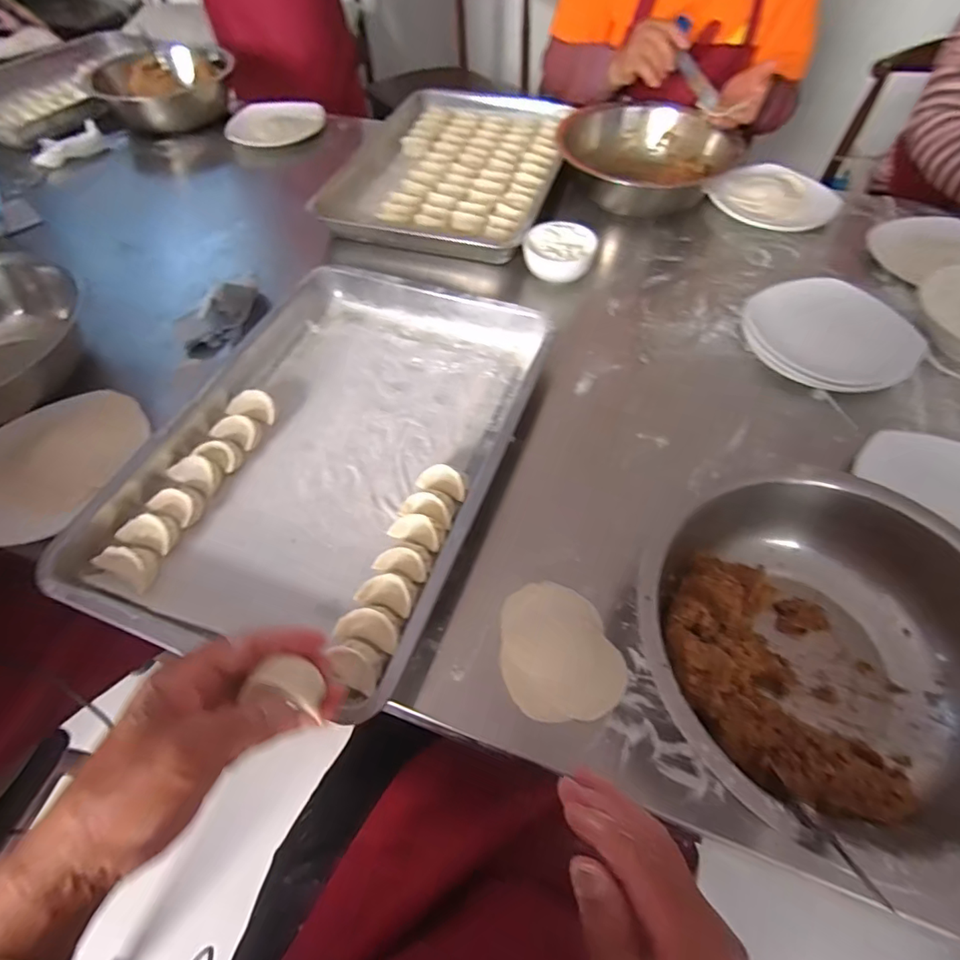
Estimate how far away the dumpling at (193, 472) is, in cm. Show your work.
Endpoints: (172, 465), (219, 486)
Real size ≈ 5.4 cm
Size in pixels = √((219 − 172)² + (486 − 465)²) = 51 px
Focal length ≈ 510 px
Depth = focal length × real size ÷ size in pixels = 510 × 5.4 ÷ 51 = 54.0 cm
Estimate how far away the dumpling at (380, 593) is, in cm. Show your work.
Endpoints: (358, 590), (412, 608)
Real size ≈ 5.1 cm
Size in pixels = √((412 − 358)² + (608 − 590)²) = 57 px
Depth = focal length × real size ÷ size in pixels = 510 × 5.1 ÷ 57 = 45.6 cm
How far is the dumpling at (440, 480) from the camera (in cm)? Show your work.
Endpoints: (416, 478), (465, 494)
Real size ≈ 5.2 cm
Size in pixels = √((465 − 416)² + (494 − 478)²) = 52 px
Depth = focal length × real size ÷ size in pixels = 510 × 5.2 ÷ 52 = 51.0 cm
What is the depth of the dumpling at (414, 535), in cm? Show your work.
Endpoints: (391, 524), (441, 542)
Real size ≈ 5.1 cm
Size in pixels = √((441 − 391)² + (542 − 524)²) = 53 px
Depth = focal length × real size ÷ size in pixels = 510 × 5.1 ÷ 53 = 49.1 cm
